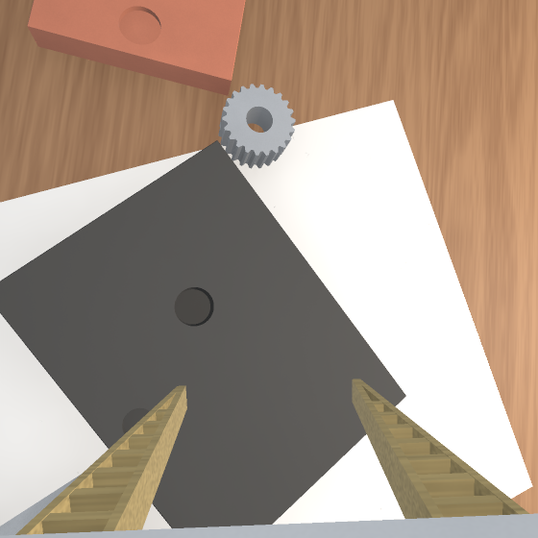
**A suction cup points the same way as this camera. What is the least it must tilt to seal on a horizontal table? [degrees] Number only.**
14

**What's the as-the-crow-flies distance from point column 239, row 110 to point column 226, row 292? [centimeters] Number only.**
11

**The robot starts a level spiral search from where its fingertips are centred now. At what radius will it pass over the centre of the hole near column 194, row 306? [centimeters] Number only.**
4

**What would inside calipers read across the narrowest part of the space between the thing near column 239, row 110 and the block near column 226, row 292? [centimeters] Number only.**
1

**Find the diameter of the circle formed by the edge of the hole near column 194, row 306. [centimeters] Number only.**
2

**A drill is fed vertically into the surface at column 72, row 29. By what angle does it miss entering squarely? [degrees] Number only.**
0

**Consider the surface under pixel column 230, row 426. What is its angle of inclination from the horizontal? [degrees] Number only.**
0

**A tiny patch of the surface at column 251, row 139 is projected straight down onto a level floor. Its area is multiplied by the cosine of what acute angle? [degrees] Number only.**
0

